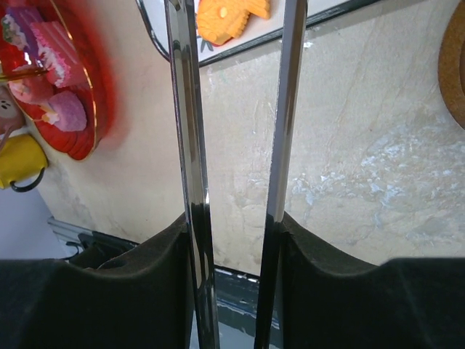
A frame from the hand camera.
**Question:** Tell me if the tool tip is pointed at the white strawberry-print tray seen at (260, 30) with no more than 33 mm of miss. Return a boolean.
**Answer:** False

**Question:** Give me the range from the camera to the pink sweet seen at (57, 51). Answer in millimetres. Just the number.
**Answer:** 310

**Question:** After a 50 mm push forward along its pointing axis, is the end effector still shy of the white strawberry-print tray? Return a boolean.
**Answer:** True

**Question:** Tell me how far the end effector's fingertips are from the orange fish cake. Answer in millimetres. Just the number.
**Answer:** 132

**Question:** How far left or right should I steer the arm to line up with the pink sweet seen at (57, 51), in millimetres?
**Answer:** 197 to the left

